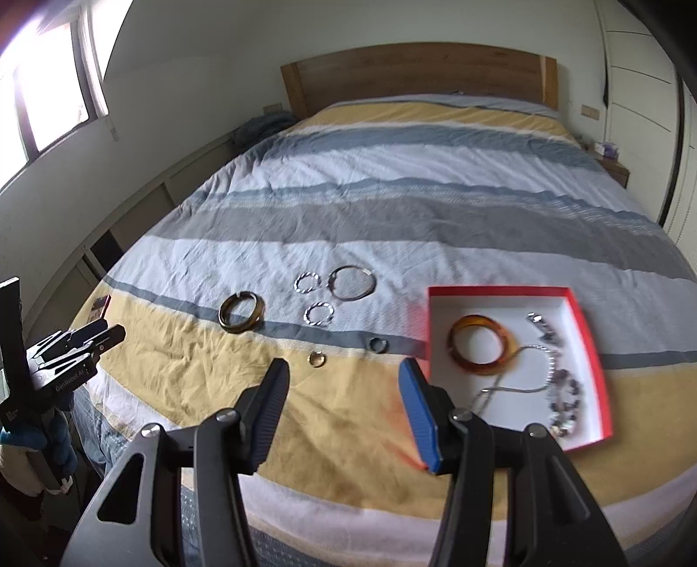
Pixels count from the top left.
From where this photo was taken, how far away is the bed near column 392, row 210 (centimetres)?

About 50.1 cm from the camera.

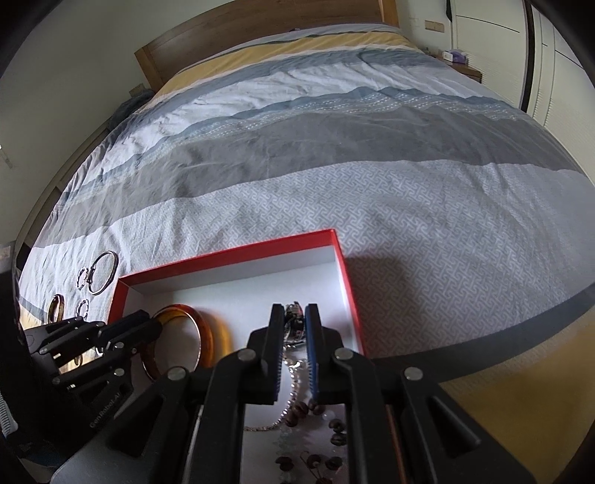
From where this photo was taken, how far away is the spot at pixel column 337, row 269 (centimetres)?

About 16.6 cm from the camera.

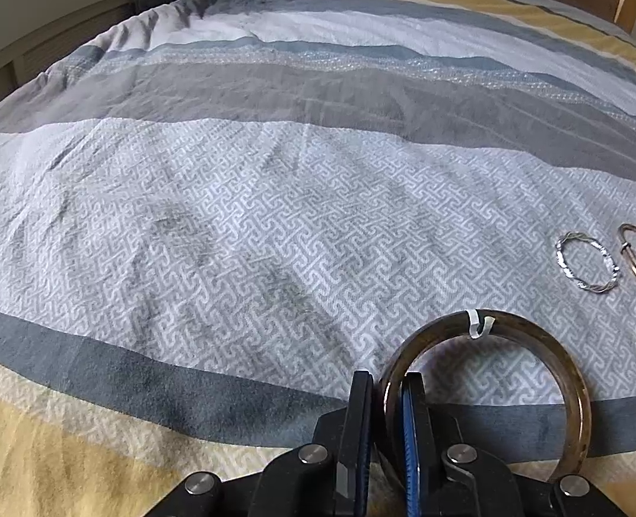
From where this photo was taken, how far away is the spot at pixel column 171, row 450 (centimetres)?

About 9.8 cm from the camera.

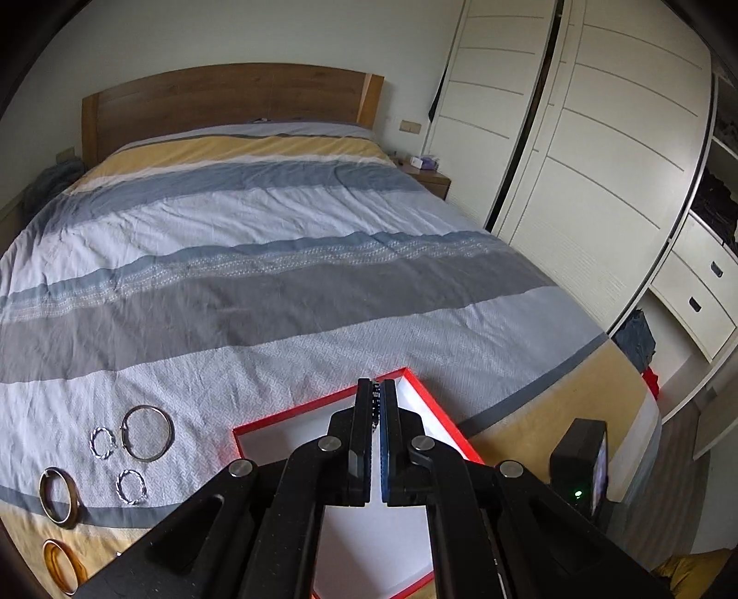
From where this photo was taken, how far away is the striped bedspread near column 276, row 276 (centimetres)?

About 44.8 cm from the camera.

